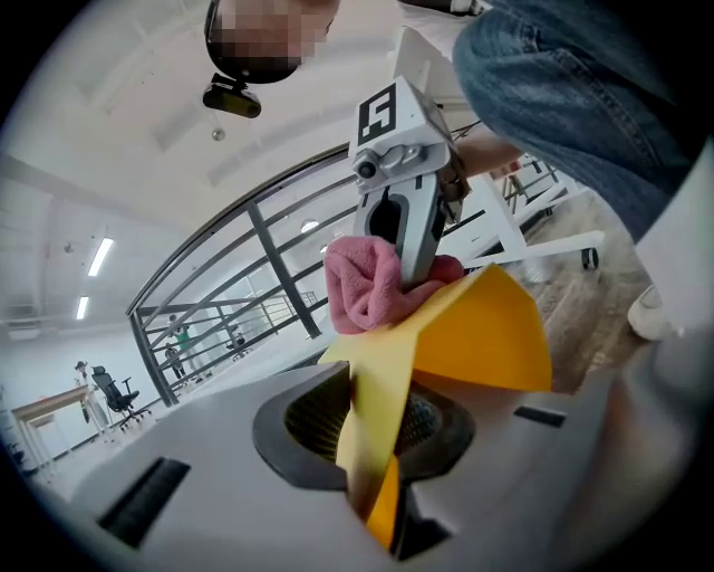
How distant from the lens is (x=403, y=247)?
130 mm

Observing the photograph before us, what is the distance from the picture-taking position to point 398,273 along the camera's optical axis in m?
0.089

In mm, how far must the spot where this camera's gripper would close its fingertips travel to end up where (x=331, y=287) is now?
55

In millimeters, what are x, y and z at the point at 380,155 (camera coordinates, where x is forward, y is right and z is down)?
(138, 23, -119)

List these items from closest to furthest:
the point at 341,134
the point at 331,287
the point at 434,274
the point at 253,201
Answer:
1. the point at 331,287
2. the point at 434,274
3. the point at 253,201
4. the point at 341,134

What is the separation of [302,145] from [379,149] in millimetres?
4404

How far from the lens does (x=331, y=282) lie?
0.114 meters

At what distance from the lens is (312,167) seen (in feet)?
2.786

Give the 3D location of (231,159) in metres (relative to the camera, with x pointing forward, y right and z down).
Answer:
(2.494, -2.547, -2.477)

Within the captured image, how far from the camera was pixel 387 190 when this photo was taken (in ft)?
0.499

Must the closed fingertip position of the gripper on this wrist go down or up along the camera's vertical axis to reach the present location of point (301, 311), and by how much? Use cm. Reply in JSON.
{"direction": "down", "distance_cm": 9.9}

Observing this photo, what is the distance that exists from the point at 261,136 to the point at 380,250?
4.176m

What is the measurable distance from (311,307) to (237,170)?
396.1cm

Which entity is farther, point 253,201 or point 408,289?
point 253,201

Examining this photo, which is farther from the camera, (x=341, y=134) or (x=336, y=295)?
(x=341, y=134)

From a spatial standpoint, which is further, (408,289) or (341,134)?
(341,134)

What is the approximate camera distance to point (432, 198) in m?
0.117

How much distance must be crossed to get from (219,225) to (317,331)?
864 millimetres

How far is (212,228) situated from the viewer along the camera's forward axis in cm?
81.0

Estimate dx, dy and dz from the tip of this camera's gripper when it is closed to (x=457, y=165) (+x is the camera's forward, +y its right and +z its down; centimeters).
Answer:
(1.2, 8.3, -15.8)

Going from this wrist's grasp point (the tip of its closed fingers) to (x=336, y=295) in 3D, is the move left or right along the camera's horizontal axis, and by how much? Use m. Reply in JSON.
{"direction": "left", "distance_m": 0.022}

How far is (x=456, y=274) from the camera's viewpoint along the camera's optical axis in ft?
0.488

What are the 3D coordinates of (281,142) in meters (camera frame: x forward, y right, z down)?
(2.811, -1.605, -2.956)

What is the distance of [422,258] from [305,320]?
0.799 m

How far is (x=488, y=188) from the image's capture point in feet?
1.372

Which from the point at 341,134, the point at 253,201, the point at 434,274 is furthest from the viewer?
the point at 341,134
